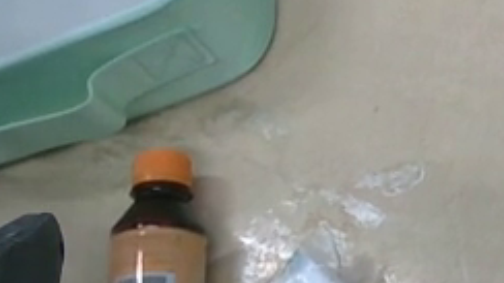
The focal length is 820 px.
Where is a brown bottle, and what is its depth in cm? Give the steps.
Location: (158, 240)
Edge pixels: (110, 257), (205, 262)
Size in the image = √((205 − 110)² + (262 − 257)²) = 95 px
Real size ≈ 4.2 cm
Distance from the camera = focal length × real size / size in the image = 820 × 4.2 / 95 = 36.3 cm
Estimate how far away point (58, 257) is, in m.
0.154
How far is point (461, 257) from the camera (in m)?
0.345
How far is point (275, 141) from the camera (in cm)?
40.1
